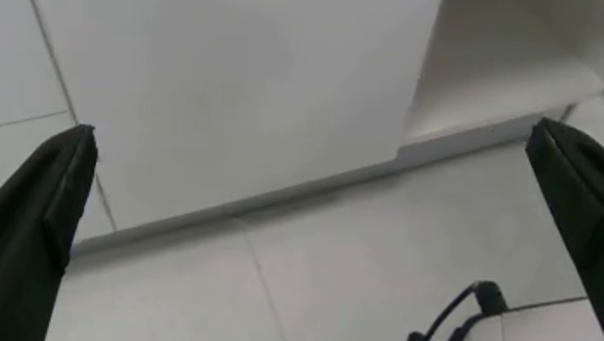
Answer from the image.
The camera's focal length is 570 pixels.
<question>depth of pixel column 447, row 100
In cm, please.</question>
<answer>about 88.4cm</answer>
<question>Now find how far pixel column 421, row 16 is from pixel column 343, row 313. In cm, please.</question>
<answer>about 40.0cm</answer>
<question>Pixel column 196, row 114 — depth, in cm?</question>
<answer>about 61.4cm</answer>
<question>How far would I have to move to get from pixel column 447, row 100 to pixel column 199, row 167 in a straight line, in cm?</question>
<answer>about 41.0cm</answer>
<question>Measure how far pixel column 196, row 114 and pixel column 465, row 67 are from each other. In cm, please.</question>
<answer>about 49.5cm</answer>
